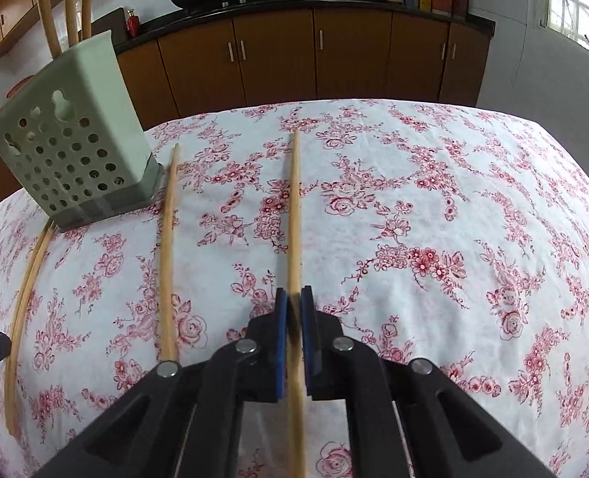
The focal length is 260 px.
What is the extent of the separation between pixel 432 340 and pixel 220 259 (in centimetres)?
13.0

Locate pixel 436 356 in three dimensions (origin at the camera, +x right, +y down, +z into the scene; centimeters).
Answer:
(7.3, 6.0, 10.5)

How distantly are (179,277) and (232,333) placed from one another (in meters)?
0.050

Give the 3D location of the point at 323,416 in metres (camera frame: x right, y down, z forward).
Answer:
(0.013, 0.081, 0.095)

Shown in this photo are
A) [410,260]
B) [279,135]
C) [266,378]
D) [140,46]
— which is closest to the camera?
[266,378]

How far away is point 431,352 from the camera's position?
107mm

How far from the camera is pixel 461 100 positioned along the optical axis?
1.245m

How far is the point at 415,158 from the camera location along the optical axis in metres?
0.202

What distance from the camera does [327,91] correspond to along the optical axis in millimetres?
1197

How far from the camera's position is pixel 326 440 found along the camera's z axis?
87mm

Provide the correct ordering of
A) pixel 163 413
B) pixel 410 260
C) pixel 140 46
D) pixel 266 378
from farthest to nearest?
pixel 140 46, pixel 410 260, pixel 266 378, pixel 163 413

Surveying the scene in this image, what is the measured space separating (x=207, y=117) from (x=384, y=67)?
128.2 centimetres

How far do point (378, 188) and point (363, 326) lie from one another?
0.344 ft

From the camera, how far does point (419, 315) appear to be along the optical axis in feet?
0.394

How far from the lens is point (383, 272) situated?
0.138 metres

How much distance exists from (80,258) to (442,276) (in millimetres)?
267

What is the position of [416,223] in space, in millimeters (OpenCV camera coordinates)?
(83, -10, 158)

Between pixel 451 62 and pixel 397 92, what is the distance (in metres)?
0.438

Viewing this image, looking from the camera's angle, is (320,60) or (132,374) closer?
(132,374)

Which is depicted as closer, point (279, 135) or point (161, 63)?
point (279, 135)

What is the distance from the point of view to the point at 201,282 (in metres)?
0.141

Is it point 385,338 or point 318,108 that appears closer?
point 385,338

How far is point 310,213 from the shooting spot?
0.552 ft
